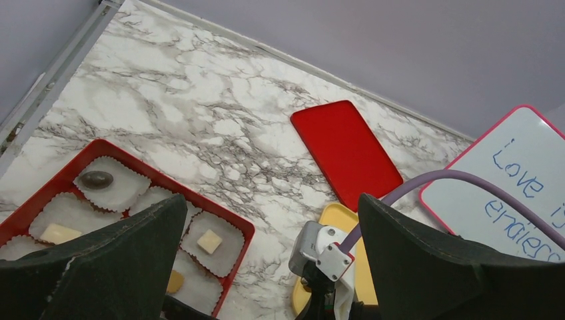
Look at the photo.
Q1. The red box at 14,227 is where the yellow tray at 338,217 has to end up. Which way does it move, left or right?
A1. Left.

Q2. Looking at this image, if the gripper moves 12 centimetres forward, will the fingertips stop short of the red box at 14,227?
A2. No.

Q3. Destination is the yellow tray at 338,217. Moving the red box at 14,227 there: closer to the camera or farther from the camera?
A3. Farther.

